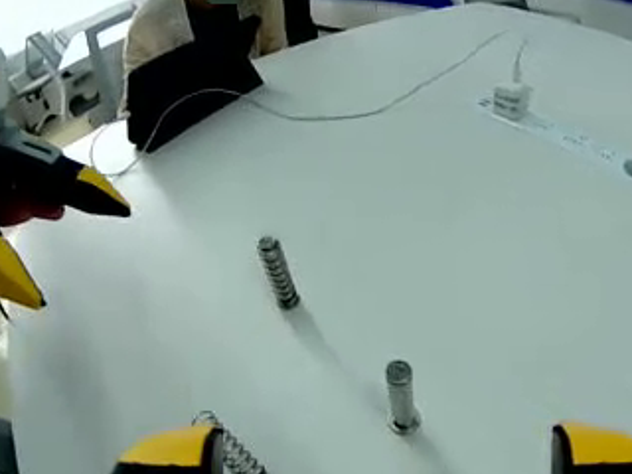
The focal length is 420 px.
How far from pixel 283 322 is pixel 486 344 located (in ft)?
0.432

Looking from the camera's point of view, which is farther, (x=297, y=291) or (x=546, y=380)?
(x=297, y=291)

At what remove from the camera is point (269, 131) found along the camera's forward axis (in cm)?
49.7

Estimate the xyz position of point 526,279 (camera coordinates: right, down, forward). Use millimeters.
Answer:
(142, 30, 257)

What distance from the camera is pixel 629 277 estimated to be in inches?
9.20

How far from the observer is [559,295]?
0.787 ft

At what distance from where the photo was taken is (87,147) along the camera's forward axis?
0.614 meters

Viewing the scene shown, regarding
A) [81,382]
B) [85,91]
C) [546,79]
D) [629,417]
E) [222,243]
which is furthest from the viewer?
[85,91]

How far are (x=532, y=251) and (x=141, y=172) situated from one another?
1.461 feet

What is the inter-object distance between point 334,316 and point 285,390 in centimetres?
6.0

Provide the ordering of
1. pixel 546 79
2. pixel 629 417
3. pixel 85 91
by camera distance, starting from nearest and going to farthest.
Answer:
pixel 629 417
pixel 546 79
pixel 85 91

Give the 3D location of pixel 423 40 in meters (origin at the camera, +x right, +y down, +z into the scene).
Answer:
(0.191, -0.372, 0.701)

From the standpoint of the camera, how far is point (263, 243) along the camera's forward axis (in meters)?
0.250

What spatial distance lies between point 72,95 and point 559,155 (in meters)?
2.236

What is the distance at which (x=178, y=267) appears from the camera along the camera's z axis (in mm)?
337

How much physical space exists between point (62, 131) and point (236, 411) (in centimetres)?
378.6

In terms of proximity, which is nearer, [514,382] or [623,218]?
[514,382]

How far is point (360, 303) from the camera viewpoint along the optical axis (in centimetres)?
27.4

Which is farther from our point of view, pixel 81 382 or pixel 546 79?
pixel 546 79

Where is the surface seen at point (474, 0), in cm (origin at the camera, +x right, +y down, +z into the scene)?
(65.9, -105.4, 152.4)

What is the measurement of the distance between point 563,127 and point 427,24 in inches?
20.89

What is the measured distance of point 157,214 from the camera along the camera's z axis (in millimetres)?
408

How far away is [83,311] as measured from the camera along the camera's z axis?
319 mm
